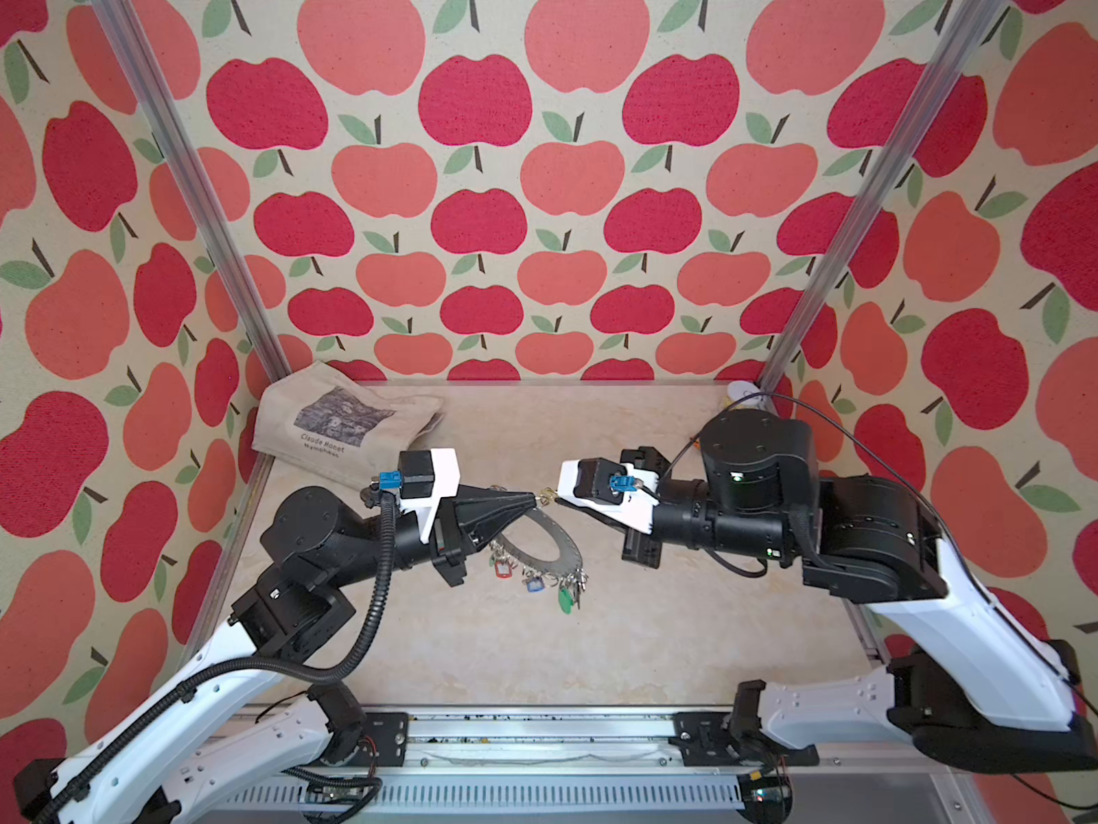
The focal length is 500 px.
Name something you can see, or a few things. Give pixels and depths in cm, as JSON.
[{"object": "left aluminium corner post", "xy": [221, 240], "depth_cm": 96.9}, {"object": "printed canvas tote bag", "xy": [307, 415], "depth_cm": 106.5}]
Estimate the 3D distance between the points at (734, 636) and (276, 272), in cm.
112.3
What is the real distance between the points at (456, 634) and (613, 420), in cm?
60.2
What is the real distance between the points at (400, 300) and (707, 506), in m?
0.876
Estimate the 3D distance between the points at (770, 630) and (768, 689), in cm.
24.3
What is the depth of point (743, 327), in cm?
116.5
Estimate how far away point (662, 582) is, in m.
0.915
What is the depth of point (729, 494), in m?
0.360
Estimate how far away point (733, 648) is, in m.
0.842
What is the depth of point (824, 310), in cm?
105.2
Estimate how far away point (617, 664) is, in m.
0.827
